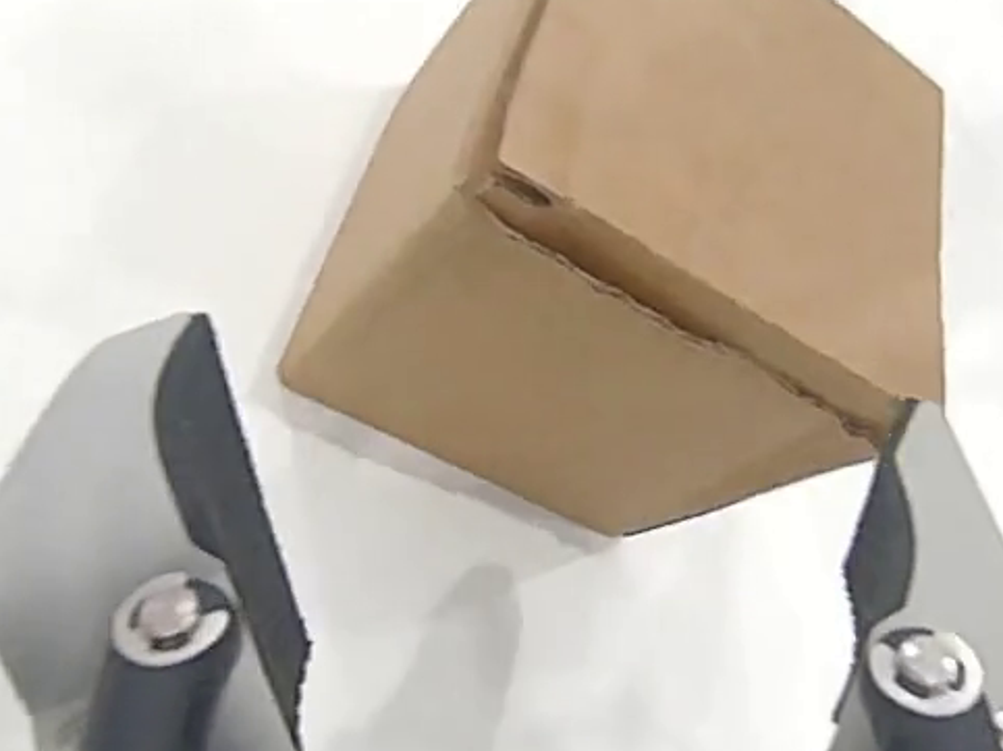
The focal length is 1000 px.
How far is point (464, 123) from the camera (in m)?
0.141
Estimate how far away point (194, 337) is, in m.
0.102
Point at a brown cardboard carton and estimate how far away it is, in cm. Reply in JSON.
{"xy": [632, 266], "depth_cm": 13.4}
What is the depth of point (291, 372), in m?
0.184
